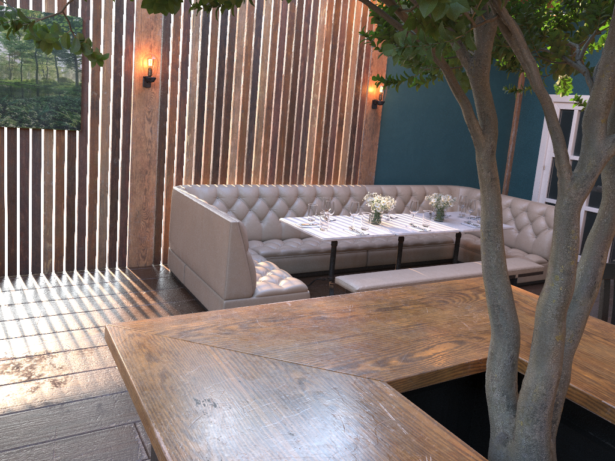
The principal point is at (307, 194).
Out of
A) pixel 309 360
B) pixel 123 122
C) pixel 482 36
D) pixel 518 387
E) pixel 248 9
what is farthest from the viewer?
pixel 248 9

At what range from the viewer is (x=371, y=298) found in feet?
7.00

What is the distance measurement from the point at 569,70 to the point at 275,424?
1.72 meters

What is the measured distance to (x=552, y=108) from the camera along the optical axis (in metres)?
1.07

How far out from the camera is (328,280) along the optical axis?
198 inches

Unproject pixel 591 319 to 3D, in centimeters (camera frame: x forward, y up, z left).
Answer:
(211, -49, -113)

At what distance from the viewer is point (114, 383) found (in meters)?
3.19

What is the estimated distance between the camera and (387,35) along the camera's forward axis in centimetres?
179

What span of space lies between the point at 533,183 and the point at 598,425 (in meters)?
6.27

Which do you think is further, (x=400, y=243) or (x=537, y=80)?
(x=400, y=243)

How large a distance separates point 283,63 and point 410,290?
159 inches

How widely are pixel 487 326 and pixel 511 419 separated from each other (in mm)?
590

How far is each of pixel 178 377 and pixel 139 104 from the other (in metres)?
4.14

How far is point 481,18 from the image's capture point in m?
1.30

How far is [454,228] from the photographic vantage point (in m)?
5.35

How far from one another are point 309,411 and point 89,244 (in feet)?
14.3

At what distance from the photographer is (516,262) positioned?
17.4 feet

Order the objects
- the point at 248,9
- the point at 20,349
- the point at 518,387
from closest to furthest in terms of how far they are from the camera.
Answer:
1. the point at 518,387
2. the point at 20,349
3. the point at 248,9

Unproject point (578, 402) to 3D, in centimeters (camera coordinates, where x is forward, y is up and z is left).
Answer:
(153, -60, -78)

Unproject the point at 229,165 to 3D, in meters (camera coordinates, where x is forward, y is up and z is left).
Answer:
(5.70, 0.31, 0.83)

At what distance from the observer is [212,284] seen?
4.19 m

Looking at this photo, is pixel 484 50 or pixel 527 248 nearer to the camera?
pixel 484 50

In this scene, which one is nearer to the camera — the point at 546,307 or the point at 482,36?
the point at 546,307
